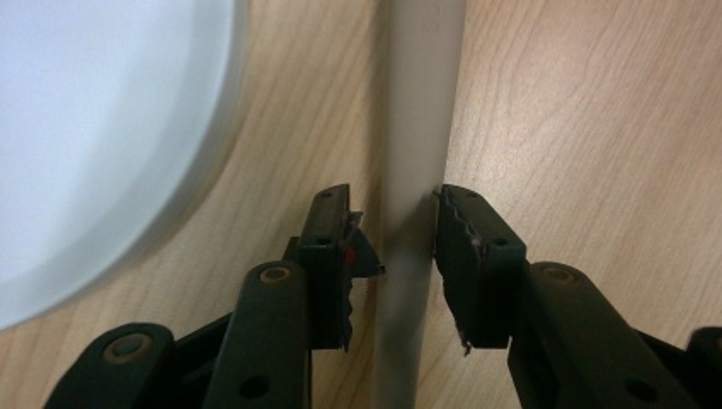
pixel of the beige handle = (418, 171)
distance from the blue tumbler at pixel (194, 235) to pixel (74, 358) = Not in the image
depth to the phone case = No phone case in this image
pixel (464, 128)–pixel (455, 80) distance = 0.03 m
